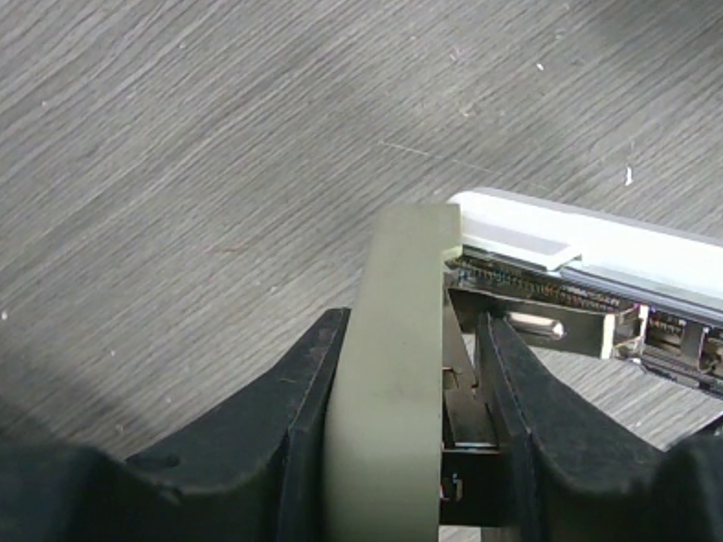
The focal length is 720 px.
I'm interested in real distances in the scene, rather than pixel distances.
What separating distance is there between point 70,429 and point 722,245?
273mm

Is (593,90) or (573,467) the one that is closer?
(573,467)

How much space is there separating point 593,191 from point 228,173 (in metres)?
0.15

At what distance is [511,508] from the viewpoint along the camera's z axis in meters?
0.08

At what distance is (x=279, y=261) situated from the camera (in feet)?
0.98

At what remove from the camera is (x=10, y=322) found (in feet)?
1.01

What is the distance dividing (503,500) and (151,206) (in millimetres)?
237

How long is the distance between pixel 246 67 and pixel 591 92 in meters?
0.14

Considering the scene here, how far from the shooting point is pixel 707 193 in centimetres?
28.5

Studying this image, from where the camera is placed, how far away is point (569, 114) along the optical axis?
279 mm

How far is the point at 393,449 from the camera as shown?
0.09 m

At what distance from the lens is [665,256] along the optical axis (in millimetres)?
145

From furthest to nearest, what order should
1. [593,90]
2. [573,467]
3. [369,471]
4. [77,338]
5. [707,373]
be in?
[77,338] → [593,90] → [707,373] → [369,471] → [573,467]

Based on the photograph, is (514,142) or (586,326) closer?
(586,326)

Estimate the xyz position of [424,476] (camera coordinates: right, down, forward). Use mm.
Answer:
(8, 26, 92)

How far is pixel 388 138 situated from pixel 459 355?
166 mm

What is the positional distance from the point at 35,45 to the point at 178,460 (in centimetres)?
25.3

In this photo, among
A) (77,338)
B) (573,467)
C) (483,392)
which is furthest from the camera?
(77,338)

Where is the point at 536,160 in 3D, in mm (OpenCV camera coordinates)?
(71, -44, 284)

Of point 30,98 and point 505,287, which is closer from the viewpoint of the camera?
point 505,287

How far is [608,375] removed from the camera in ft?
1.00

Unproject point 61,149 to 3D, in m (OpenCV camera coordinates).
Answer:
(-0.117, -0.048, 0.289)

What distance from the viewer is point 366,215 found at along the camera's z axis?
0.958 feet
